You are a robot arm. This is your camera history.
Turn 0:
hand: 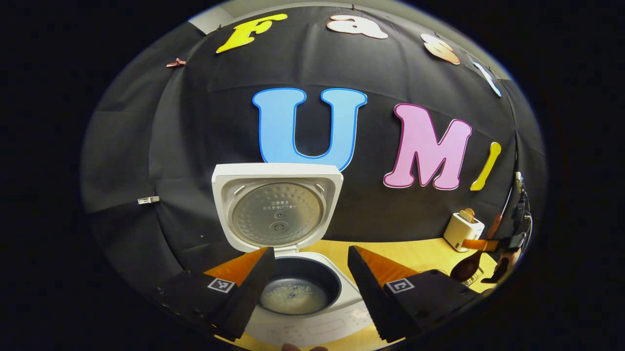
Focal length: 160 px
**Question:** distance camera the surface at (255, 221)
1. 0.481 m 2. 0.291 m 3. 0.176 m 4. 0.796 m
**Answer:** 2.

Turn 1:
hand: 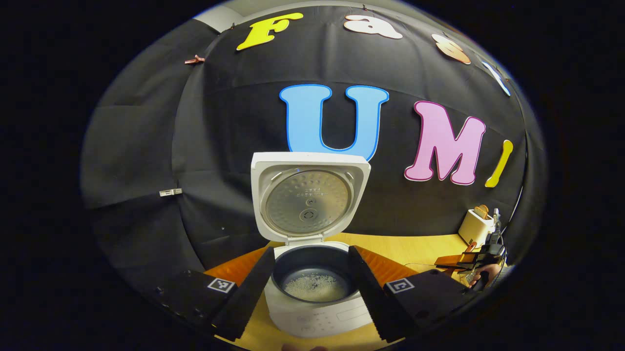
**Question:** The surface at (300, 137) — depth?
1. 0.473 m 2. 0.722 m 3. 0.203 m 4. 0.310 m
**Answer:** 1.

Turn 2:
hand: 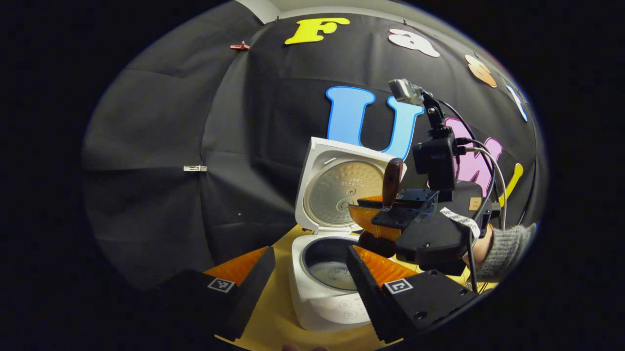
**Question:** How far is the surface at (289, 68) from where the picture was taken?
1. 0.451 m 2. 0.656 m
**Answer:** 1.

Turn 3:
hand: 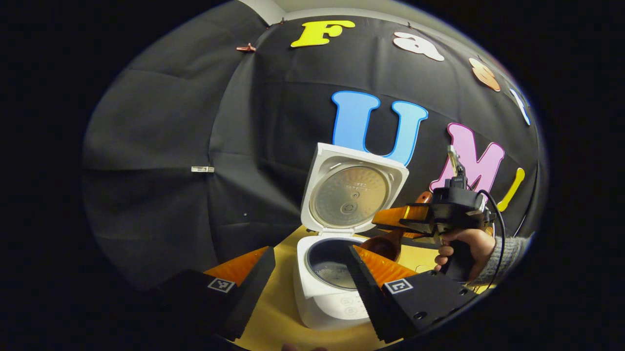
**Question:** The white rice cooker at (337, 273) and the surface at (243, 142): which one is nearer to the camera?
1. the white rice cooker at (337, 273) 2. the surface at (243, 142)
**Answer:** 1.

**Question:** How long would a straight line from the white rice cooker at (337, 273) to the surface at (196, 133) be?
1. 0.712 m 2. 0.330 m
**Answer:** 1.

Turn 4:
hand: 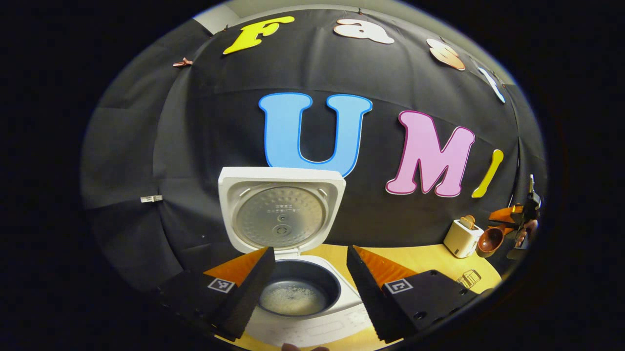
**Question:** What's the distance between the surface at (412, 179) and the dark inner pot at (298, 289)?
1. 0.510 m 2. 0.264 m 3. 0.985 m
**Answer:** 1.

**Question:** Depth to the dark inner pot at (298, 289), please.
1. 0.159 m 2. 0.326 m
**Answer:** 2.

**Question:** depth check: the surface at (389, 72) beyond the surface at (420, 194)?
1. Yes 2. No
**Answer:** 2.

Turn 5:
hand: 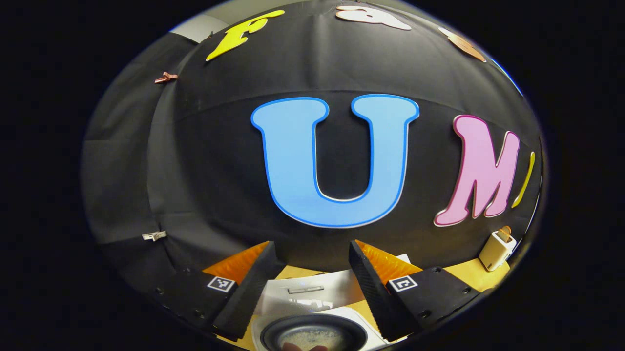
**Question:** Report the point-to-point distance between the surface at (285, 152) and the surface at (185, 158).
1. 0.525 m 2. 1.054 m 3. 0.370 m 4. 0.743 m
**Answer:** 3.

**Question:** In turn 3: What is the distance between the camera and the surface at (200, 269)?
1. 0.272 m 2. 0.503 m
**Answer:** 2.

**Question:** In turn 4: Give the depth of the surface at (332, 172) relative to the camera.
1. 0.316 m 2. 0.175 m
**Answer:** 1.

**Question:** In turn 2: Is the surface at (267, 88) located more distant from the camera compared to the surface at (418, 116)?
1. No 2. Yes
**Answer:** 2.

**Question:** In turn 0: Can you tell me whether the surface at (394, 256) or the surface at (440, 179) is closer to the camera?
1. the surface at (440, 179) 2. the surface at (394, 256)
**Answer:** 1.

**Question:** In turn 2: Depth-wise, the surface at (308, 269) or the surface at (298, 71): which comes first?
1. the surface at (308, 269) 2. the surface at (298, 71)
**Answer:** 1.

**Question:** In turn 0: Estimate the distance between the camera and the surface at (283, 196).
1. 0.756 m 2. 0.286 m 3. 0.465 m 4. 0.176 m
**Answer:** 2.

